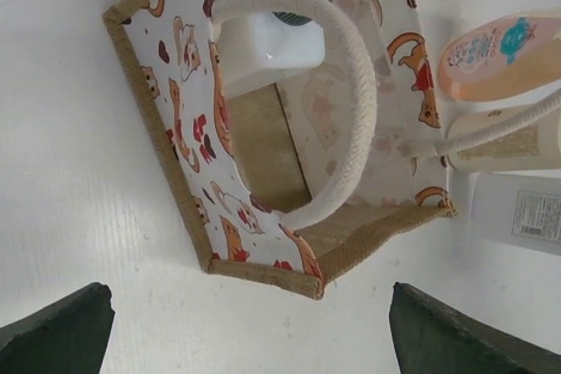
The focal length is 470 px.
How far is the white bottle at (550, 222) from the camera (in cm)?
46.4
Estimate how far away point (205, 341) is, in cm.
40.9
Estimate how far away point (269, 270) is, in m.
0.307
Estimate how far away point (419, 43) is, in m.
0.307
